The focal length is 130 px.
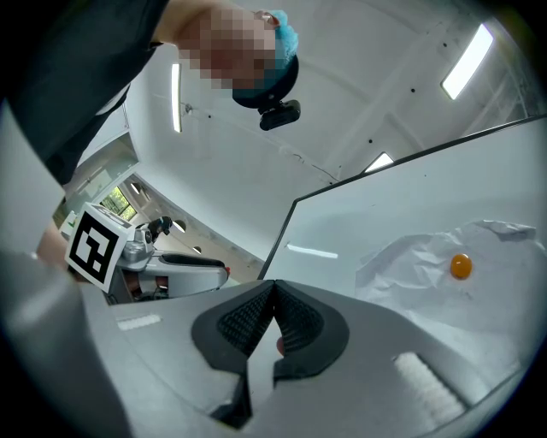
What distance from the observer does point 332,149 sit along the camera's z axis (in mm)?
2034

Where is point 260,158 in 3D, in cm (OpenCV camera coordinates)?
(-33.8, -129.1, 272.9)

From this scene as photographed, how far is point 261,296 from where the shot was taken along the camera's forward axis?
0.080m

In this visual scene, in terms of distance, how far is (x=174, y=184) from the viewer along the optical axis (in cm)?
262.3

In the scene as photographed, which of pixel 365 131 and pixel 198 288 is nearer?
pixel 198 288

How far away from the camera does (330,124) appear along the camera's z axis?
1766mm

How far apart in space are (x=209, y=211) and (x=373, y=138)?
11.397 ft

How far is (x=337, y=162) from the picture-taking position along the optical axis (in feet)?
6.937

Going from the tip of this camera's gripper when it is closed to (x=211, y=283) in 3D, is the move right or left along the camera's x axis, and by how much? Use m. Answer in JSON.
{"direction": "left", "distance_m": 0.074}

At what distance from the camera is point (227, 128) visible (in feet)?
7.910

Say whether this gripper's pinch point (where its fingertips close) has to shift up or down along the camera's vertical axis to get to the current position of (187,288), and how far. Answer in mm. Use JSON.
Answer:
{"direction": "down", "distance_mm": 31}

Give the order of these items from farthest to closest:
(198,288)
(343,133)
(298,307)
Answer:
(343,133) → (198,288) → (298,307)

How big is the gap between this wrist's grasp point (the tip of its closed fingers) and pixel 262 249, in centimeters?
294.6

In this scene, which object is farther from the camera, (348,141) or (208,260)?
(348,141)

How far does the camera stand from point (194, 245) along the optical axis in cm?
513.0

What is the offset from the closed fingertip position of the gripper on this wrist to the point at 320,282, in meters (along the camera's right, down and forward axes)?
(0.085, 0.061, 0.093)

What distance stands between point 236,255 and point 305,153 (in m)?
4.915

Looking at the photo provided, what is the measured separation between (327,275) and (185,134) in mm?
4045

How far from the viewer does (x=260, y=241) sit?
3.008 metres

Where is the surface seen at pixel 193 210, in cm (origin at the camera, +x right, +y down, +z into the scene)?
(-182.6, -14.2, 259.5)

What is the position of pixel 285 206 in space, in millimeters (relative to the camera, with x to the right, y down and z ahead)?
(283, -264, 3441)

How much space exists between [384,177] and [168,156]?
14.557ft

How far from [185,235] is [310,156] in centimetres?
585.4

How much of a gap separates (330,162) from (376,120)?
1063 millimetres

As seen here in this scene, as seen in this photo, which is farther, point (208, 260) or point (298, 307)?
point (208, 260)

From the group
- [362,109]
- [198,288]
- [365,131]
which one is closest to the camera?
[198,288]

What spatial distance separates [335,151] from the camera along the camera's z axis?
2.007 m
